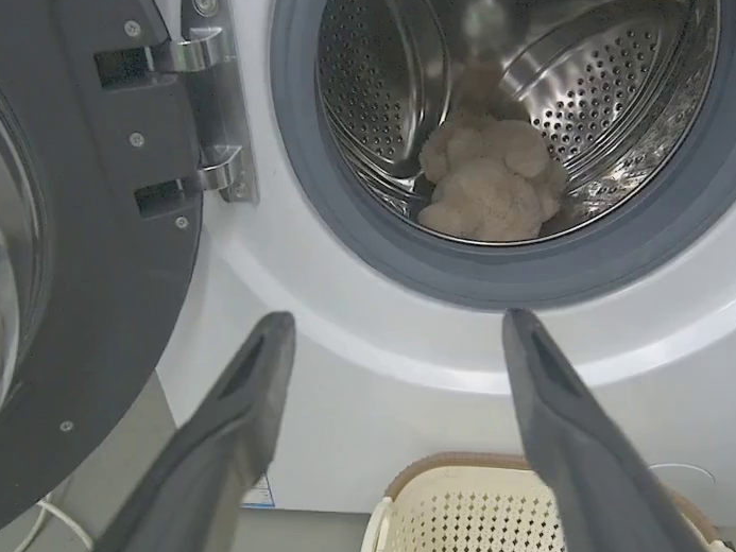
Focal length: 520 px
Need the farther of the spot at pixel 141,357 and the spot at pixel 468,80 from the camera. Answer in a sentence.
That's the spot at pixel 468,80.

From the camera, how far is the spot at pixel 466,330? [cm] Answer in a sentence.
Its depth is about 44.0 centimetres.

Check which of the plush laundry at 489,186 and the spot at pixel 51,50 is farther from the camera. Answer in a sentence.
The plush laundry at 489,186, it's more distant.

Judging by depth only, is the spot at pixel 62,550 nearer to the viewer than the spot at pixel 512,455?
no

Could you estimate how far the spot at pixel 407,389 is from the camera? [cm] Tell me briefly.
Maybe 45.9 centimetres.

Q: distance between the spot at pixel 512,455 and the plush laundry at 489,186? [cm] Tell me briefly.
Best guess: 30.4 centimetres.

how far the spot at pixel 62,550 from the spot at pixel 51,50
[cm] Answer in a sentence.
My estimate is 57.2 centimetres.

